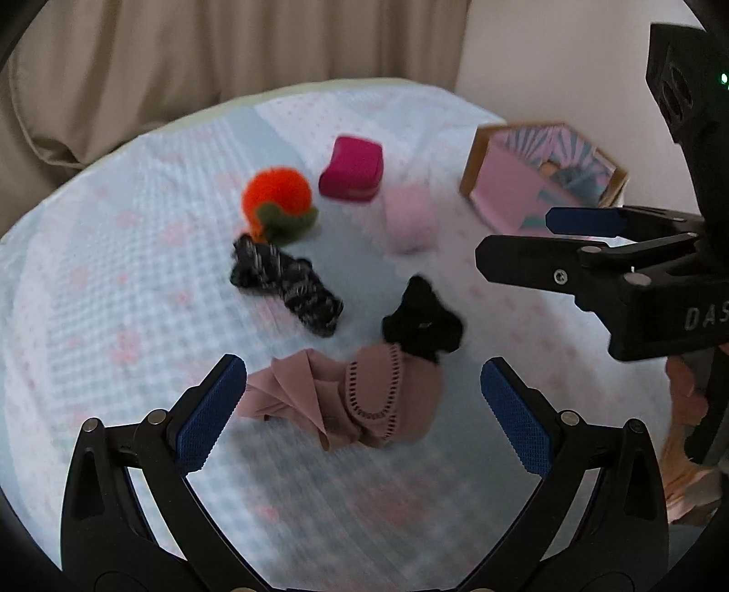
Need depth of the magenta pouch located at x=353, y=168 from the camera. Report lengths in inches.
Around 11.5 in.
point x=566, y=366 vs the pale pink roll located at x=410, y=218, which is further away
The pale pink roll located at x=410, y=218.
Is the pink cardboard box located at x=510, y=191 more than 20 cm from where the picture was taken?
Yes.
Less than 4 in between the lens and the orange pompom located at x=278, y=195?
No.
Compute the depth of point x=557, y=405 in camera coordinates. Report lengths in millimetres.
Around 180 mm.
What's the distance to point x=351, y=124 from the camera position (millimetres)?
Around 447 mm.
